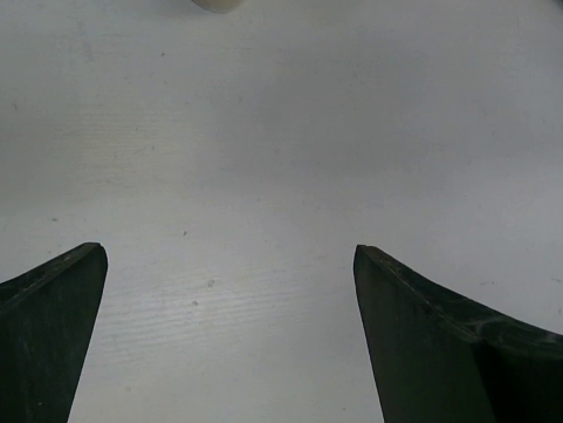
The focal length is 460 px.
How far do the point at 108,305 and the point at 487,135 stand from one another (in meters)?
0.41

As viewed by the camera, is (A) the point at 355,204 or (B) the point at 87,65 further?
(A) the point at 355,204

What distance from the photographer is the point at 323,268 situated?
1.350 feet

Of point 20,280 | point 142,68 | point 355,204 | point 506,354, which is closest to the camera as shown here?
point 506,354

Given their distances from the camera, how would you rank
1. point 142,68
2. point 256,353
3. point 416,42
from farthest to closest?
point 416,42 > point 256,353 > point 142,68

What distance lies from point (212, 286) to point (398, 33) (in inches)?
11.60

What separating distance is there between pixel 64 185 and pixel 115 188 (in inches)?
1.37

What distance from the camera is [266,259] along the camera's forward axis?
0.39 m

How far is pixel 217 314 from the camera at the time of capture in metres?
0.37

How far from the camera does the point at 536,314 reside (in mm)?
540

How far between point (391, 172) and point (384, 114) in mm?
55

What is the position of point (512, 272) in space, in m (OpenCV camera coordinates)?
(0.250, 0.066, 0.521)

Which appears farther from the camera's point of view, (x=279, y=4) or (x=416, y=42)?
(x=416, y=42)

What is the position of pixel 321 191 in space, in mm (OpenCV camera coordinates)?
(34, -18, 409)

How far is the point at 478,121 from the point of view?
49.3 centimetres

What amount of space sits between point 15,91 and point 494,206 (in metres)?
0.46

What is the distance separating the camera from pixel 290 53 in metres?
0.39

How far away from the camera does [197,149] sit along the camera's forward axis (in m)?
0.36

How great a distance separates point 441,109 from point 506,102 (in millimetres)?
94

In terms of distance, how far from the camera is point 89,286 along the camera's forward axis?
133 mm

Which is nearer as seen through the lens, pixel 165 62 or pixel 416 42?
pixel 165 62

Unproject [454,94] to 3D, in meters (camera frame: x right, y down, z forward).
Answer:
(0.175, -0.119, 0.478)

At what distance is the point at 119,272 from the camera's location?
33.2 centimetres
